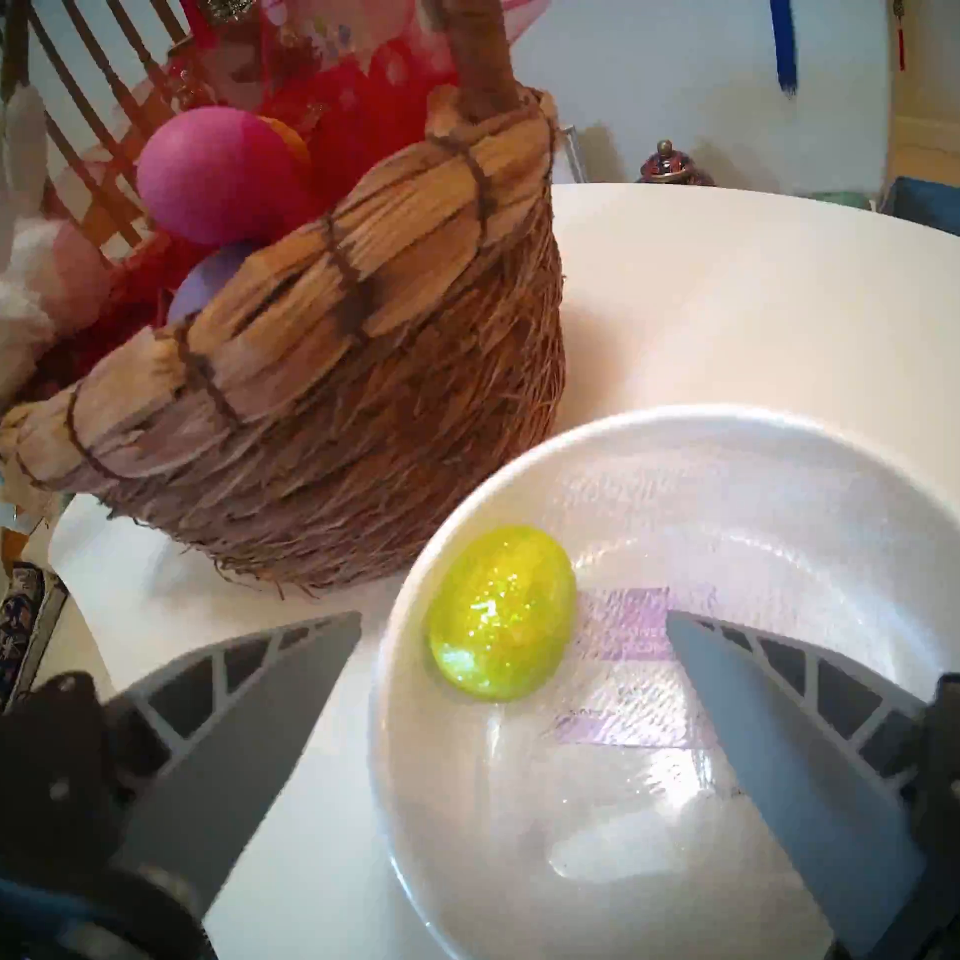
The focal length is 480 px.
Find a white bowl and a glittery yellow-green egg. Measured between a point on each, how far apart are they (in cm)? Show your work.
White bowl: pixel (850, 482), depth ~ 10.9 cm
Glittery yellow-green egg: pixel (502, 613), depth ~ 11.0 cm
Offset in the image plane ~ 8.9 cm
Depth offset = 11.0 - 10.9 = 0.1 cm
Total distance = sqrt(offset in the image plane**2 + depth offset**2) = sqrt(8.9**2 + 0.1**2) = 8.9 cm
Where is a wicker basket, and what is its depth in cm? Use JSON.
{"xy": [326, 385], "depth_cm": 11.7}
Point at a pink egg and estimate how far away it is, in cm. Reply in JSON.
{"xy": [217, 173], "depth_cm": 11.1}
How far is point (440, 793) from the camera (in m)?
0.106
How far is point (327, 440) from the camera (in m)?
0.125
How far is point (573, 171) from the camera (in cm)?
117.6
